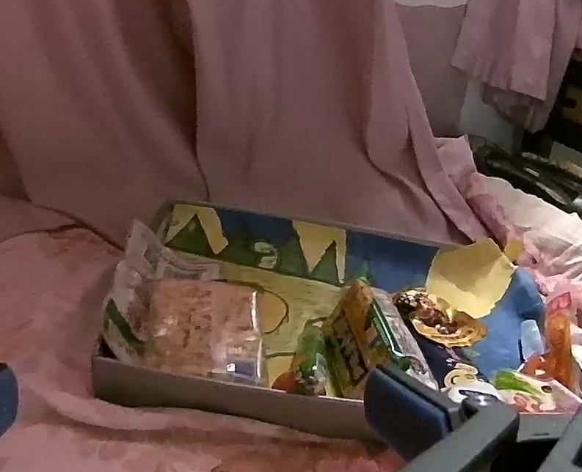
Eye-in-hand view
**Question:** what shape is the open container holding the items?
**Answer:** rectangular, with low sides

**Question:** I want to know how far the pink floral bed at pixel (114, 461) is from the camera.
**Answer:** 26.6 cm

**Question:** Does the orange packet at pixel (559, 348) lie beyond 70 cm of the camera?
**Answer:** No

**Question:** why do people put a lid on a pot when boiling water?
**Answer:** The lid traps heat, so the water boils faster and uses less energy.

**Question:** The shallow grey cardboard box at pixel (217, 396) — depth?
**Answer:** 30.3 cm

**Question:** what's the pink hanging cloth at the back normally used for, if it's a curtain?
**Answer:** A curtain is normally used to block light or give privacy.

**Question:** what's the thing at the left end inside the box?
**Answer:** a clear plastic packet with brownish contents

